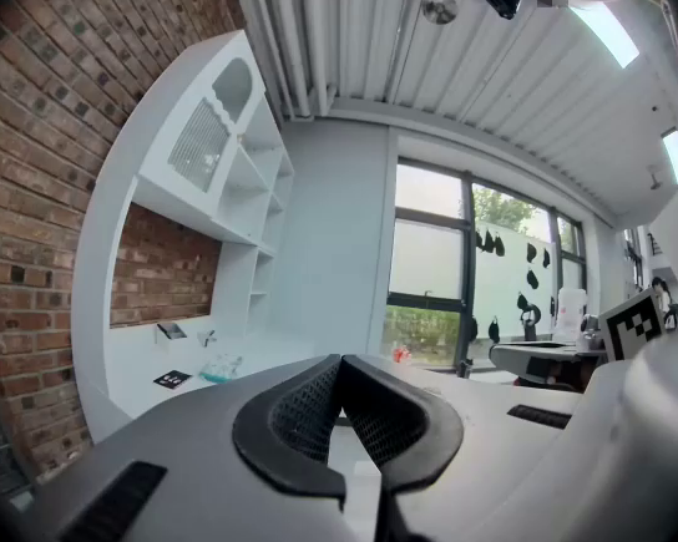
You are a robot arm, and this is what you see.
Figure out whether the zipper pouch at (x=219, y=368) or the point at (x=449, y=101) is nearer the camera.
The zipper pouch at (x=219, y=368).
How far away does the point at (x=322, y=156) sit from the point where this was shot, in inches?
I'd say 59.1 in.
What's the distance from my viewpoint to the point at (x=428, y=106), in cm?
The camera is 141.1 cm from the point at (x=428, y=106).
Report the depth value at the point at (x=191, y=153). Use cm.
Close to 39.5 cm.
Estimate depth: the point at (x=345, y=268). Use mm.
Somewhere near 1410 mm.
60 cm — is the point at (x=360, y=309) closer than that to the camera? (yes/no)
no
